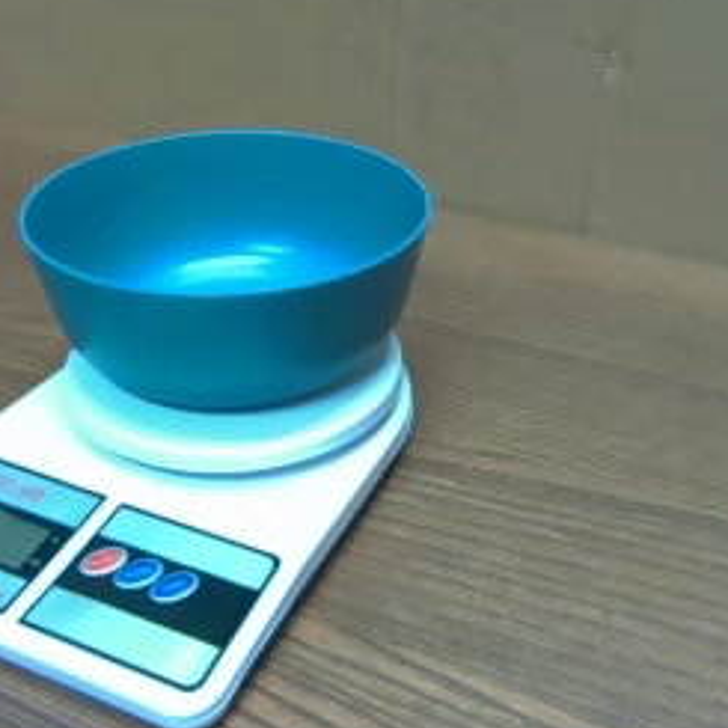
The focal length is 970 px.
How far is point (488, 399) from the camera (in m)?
0.463
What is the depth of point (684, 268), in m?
0.610
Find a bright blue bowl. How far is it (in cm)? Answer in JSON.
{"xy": [224, 239], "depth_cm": 47.8}
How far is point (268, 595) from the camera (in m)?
0.316
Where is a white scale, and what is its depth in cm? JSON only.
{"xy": [132, 521], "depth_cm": 34.2}
